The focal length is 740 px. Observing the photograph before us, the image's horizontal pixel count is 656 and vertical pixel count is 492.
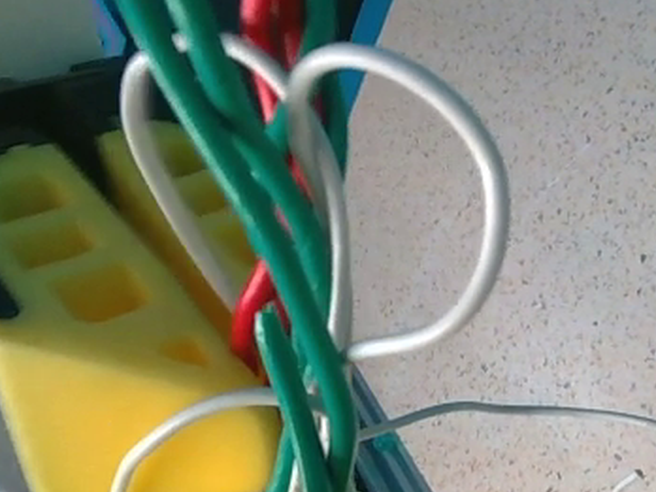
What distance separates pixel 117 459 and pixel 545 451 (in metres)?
0.320

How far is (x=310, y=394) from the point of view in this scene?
0.254ft

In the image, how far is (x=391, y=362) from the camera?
20.67 inches

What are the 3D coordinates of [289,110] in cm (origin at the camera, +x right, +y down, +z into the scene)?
(-0.4, -1.3, 7.3)

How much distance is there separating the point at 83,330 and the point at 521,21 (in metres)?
0.435

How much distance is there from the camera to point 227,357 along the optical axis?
93 millimetres

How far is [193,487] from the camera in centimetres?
9.5

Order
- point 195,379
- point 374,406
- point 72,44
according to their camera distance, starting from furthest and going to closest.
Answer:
point 374,406
point 72,44
point 195,379

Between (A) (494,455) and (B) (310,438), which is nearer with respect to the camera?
(B) (310,438)

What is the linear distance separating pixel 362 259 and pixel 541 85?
0.707 feet

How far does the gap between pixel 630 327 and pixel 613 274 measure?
0.029 m

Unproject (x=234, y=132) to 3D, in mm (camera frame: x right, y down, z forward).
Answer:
(-9, -10, 69)

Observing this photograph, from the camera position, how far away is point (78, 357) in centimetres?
8.9

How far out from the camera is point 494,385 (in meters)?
0.419

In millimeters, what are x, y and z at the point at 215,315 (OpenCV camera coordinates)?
(-15, 10, 100)

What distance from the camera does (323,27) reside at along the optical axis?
0.075 meters

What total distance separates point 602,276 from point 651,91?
9.2 cm

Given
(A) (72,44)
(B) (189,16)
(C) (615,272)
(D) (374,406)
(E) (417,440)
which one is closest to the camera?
(B) (189,16)

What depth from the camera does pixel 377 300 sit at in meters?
0.562

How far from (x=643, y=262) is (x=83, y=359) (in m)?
0.309

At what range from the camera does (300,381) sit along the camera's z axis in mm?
75

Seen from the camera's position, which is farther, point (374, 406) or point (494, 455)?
point (374, 406)

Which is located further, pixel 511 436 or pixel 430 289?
pixel 430 289
